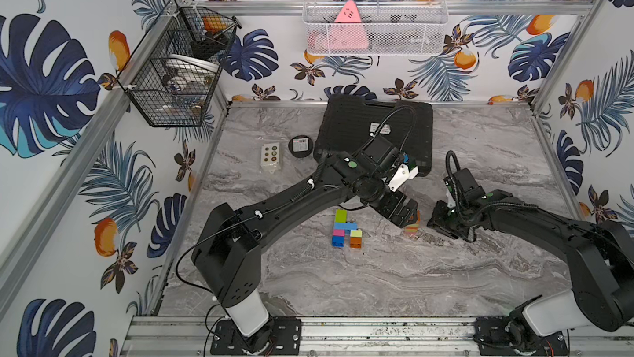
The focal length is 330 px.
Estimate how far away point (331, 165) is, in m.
0.588
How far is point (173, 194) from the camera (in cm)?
97.1
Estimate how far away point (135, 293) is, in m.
0.804
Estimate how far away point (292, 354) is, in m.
0.739
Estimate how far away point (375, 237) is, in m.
0.920
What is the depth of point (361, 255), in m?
0.886
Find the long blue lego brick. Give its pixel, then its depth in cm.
(344, 224), 91.9 cm
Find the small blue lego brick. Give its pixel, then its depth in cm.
(338, 241), 89.3 cm
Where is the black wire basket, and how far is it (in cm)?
(170, 80), 85.2 cm
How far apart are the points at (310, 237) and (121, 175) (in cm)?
48.0
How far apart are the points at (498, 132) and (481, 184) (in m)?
0.241
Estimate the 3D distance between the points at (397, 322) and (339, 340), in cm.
14.4
